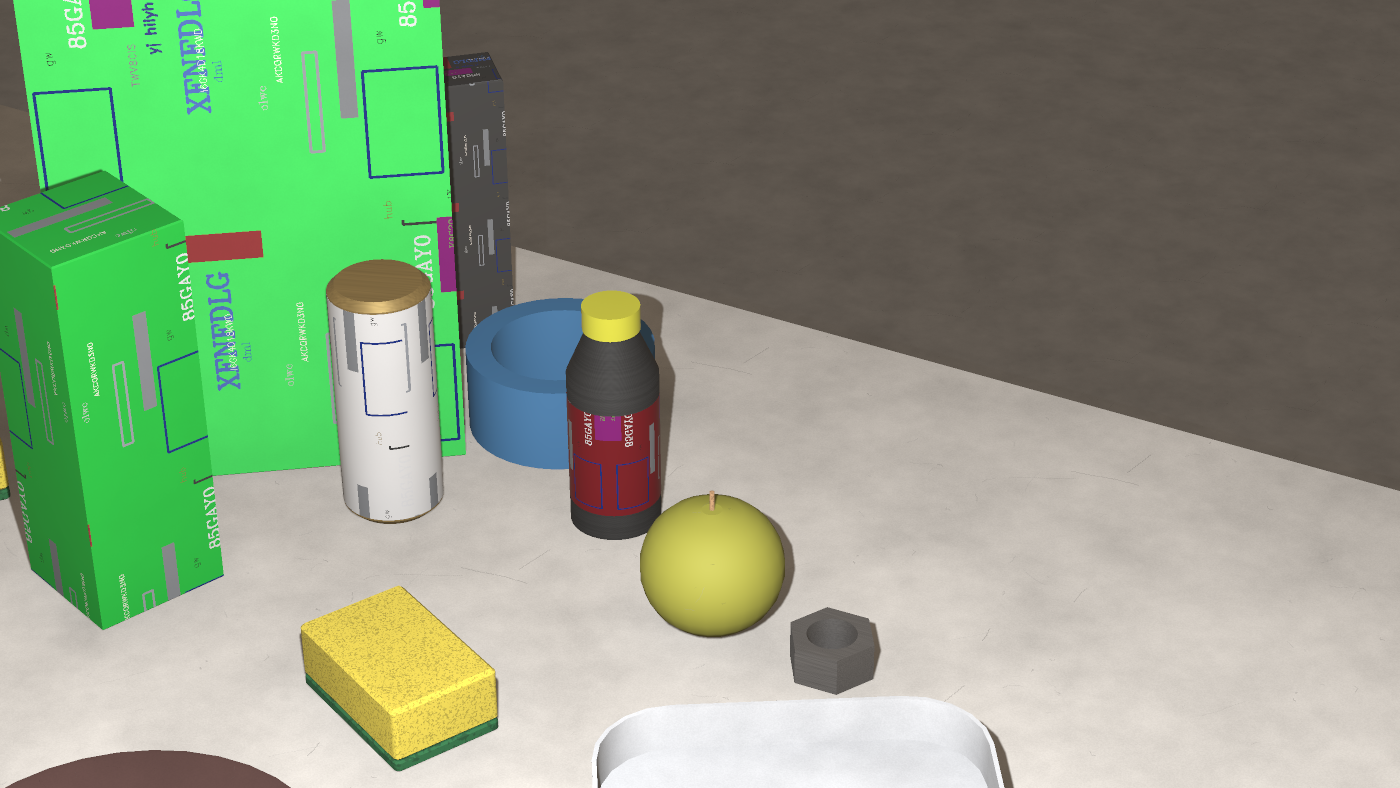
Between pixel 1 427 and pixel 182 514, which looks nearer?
pixel 182 514

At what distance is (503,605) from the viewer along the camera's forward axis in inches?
56.52

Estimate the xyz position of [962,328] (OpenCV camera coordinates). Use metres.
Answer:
(0.295, -0.074, 3.201)

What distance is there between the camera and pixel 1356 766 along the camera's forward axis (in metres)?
1.322

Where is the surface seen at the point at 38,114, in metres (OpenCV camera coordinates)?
(-0.329, -0.139, 1.416)

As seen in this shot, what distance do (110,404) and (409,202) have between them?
0.199 meters

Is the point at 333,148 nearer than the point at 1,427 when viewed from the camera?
Yes

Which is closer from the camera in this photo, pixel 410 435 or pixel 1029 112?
pixel 410 435

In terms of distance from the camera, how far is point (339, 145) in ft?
4.752

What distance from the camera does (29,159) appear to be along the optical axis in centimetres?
186.6

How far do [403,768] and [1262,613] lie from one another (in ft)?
1.431

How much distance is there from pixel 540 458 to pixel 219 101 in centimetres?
26.4

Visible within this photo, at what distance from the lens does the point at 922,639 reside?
140.9 centimetres

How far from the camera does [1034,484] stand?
1.527 m

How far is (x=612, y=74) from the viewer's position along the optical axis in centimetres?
378.1

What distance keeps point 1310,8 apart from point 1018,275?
2.935 ft

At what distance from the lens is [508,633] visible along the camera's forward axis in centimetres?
141.5
